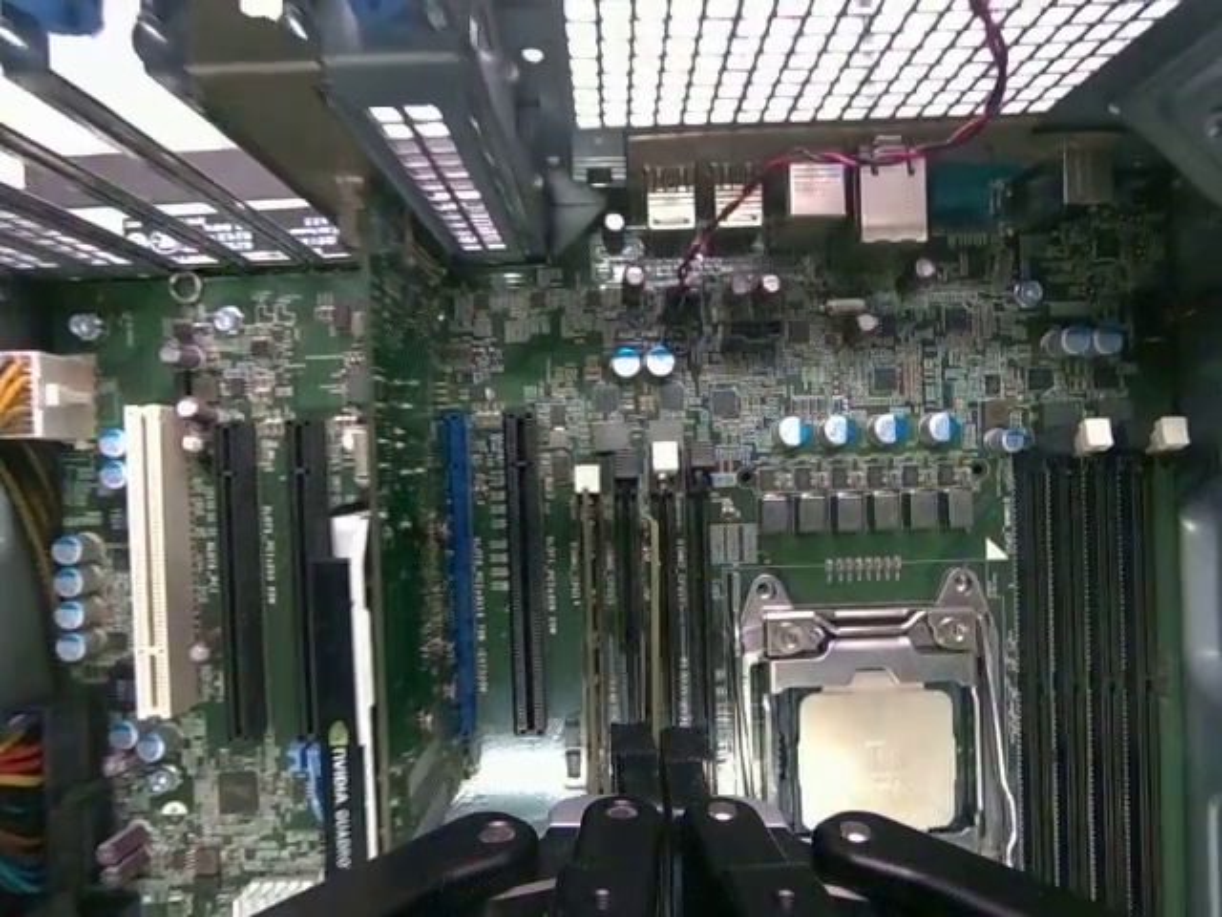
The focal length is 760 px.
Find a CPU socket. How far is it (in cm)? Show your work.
Location: (869, 707)
Edge pixels: (745, 721), (1001, 713)
Size in pixels = √((1001 - 745)² + (721 - 713)²) = 256 px
Actual size ≈ 7.2 cm
Depth = focal length × actual size / size in pixels = 760 × 7.2 / 256 = 21.4 cm
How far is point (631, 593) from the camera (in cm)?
21.4
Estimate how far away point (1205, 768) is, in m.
0.209
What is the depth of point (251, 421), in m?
0.217
